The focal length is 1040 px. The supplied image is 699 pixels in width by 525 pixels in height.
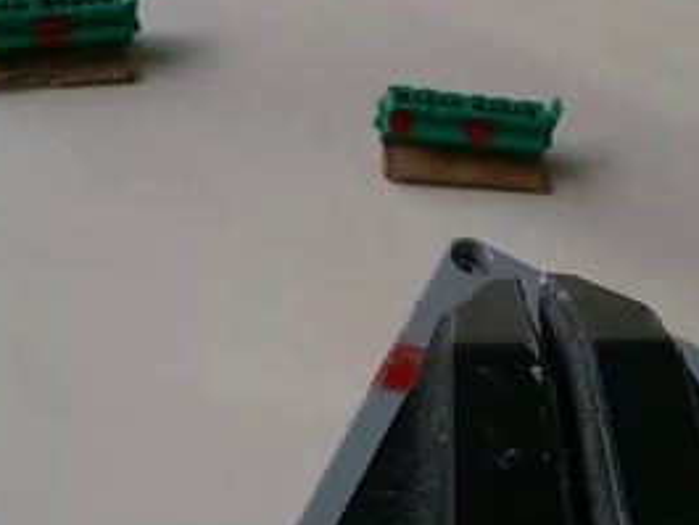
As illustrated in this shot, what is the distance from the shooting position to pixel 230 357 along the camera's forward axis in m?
0.23

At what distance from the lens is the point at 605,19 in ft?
1.09

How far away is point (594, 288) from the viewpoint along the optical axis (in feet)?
0.28

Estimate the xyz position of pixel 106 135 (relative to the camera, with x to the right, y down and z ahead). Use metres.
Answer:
(-0.059, -0.031, 0.260)

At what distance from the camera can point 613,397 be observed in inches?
2.76

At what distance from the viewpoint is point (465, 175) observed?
27.1 centimetres

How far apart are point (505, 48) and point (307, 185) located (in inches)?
3.52

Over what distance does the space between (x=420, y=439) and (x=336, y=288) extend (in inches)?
6.83

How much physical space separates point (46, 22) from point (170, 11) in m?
0.04

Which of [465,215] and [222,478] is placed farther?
[465,215]

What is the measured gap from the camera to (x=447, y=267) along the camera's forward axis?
0.597 feet

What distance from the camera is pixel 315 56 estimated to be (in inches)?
11.56

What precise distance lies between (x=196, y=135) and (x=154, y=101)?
0.050 feet

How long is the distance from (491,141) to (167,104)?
3.32 inches

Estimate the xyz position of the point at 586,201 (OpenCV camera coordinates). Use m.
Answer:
(0.065, -0.017, 0.280)

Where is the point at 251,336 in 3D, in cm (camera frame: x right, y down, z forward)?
(-2.1, 1.6, 23.2)

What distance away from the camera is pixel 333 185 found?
0.870 ft

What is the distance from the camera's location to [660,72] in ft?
1.06
